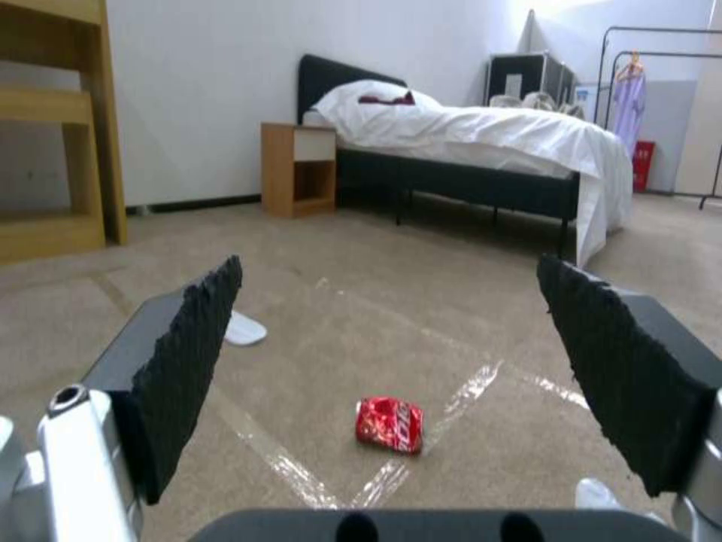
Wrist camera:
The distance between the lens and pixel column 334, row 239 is 1.96 meters.
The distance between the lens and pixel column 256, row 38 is 2.52 meters.
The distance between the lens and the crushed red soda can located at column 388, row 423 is 0.71 meters.
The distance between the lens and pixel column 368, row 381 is 0.89 meters.
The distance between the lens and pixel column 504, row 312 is 1.29 meters.
